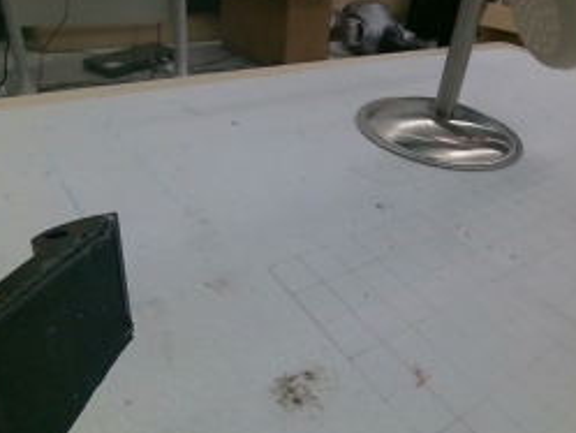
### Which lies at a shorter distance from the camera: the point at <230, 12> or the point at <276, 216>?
point at <276, 216>

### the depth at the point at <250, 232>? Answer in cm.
29.9

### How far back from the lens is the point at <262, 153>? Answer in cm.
38.1

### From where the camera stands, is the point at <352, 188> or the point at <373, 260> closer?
point at <373, 260>

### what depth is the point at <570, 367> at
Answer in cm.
23.1

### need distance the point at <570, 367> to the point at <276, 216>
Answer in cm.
17.9

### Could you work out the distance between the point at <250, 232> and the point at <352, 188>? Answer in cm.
8.9

